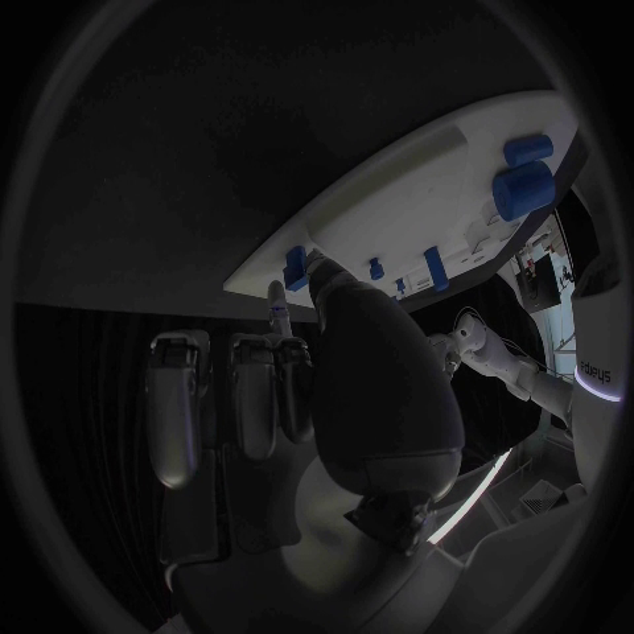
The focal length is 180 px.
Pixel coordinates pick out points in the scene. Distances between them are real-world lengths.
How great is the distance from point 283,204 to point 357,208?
49mm

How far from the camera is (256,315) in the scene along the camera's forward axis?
11.43 inches

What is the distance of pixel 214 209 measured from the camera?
0.095 m

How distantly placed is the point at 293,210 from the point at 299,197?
0.035ft

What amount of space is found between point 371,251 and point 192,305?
217 millimetres

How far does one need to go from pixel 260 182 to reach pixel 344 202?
0.050 meters

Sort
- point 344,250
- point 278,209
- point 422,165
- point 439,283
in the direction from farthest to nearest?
point 439,283, point 344,250, point 278,209, point 422,165

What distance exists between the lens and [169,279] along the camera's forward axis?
0.139 meters

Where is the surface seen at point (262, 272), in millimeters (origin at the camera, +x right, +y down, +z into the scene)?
(-48, -33, 164)

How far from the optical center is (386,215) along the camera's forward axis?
0.105m

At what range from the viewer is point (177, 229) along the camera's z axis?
3.78 inches

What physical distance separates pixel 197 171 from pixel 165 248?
67mm

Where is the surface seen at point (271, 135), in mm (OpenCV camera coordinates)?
(-20, -70, 67)

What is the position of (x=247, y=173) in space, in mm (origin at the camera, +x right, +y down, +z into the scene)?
(-36, -63, 82)

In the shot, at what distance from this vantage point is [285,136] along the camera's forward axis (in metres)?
0.070

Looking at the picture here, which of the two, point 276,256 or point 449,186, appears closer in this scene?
point 449,186

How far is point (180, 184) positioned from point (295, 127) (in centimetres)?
6.7

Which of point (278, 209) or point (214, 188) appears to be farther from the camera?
point (278, 209)

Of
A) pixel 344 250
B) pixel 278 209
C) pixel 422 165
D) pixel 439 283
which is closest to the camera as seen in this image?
pixel 422 165

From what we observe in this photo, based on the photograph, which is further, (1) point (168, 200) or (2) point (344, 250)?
(2) point (344, 250)

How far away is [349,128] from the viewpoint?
70mm

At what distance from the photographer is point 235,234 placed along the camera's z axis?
121 mm

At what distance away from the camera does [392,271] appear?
200mm
